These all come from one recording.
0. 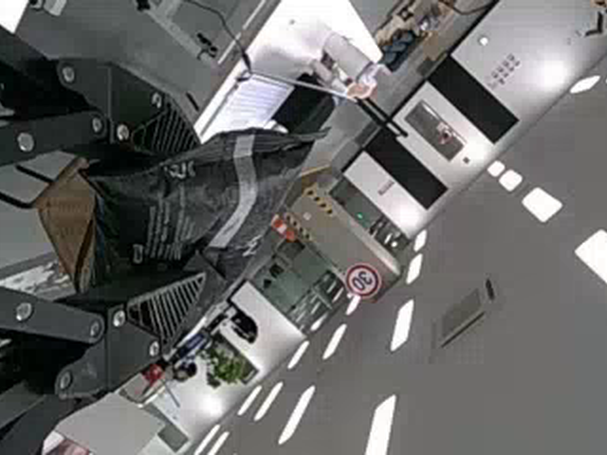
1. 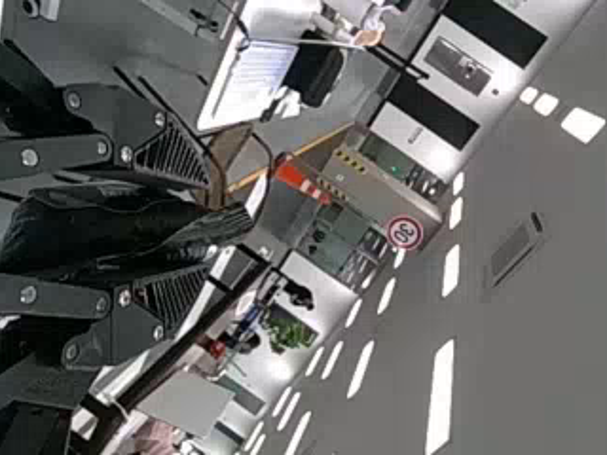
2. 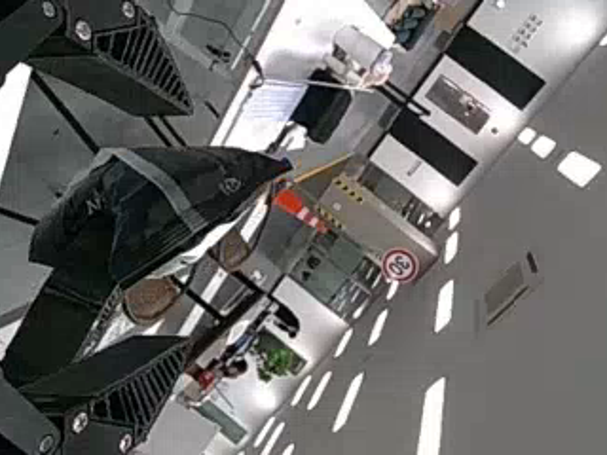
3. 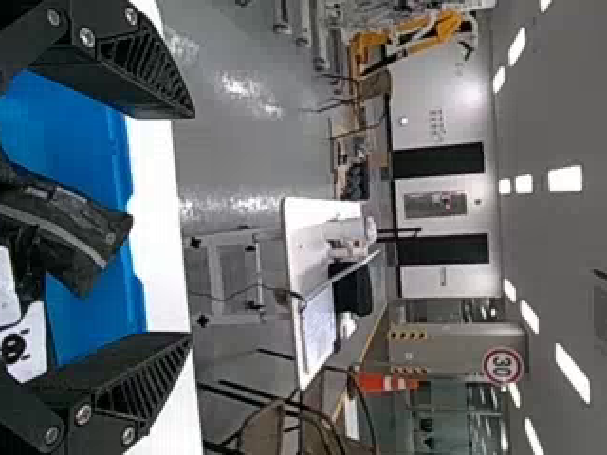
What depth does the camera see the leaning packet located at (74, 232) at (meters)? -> Around 0.4 m
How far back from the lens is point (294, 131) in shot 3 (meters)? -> Around 3.6 m
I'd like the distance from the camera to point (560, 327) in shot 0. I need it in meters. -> Around 2.6 m
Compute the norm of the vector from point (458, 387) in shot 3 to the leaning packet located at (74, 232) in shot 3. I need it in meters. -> Around 10.7 m
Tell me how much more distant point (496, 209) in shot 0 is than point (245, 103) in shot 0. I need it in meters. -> Around 4.7 m
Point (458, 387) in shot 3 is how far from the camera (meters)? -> Around 9.6 m
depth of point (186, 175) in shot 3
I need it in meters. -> Around 2.1 m
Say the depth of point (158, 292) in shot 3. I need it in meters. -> Around 0.6 m
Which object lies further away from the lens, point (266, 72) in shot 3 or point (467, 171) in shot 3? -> Point (467, 171) in shot 3
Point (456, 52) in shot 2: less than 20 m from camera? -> Yep
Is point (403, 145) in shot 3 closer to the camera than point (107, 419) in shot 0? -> Nope
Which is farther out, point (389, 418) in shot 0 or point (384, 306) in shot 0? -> Point (384, 306) in shot 0
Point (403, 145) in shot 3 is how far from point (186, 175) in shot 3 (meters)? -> Around 7.0 m
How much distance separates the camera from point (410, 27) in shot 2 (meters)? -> Around 4.7 m
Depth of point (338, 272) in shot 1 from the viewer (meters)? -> Around 11.7 m
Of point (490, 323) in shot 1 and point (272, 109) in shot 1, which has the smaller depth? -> Point (272, 109) in shot 1
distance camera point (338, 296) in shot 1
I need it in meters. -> Around 11.6 m
